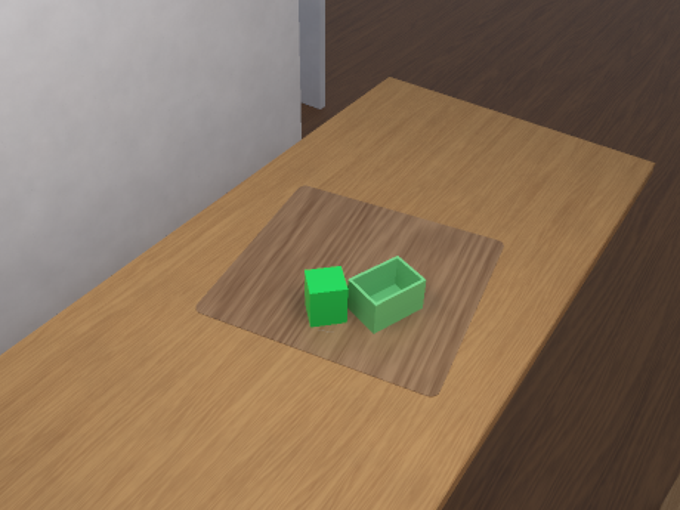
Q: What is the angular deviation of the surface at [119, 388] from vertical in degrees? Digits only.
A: 90
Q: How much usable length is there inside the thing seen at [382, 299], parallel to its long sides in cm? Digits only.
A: 7.3
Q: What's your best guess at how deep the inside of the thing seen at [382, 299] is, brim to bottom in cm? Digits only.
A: 4.6
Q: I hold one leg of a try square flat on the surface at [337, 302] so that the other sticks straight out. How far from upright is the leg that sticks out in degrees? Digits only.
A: 90
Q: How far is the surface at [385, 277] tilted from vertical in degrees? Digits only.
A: 0
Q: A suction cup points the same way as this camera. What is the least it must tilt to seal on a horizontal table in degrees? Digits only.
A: 49
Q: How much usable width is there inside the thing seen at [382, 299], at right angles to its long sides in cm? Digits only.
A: 4.9
